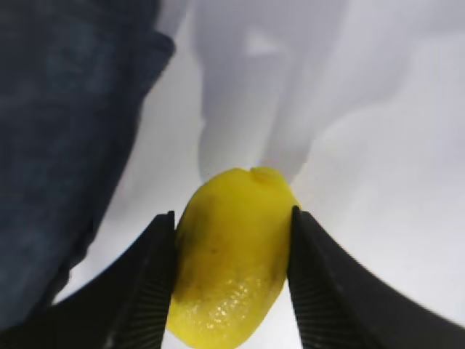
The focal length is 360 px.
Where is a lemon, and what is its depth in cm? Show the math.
Location: (232, 262)
Opposite edges: (179, 250), (287, 266)
Apparent size = √((287 − 179)² + (266 − 250)²) = 109 px
Actual size ≈ 3.5 cm
Depth = focal length × actual size / apparent size = 360 × 3.5 / 109 = 11.6 cm
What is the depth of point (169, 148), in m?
0.19
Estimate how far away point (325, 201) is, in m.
0.17
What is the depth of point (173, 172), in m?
0.19
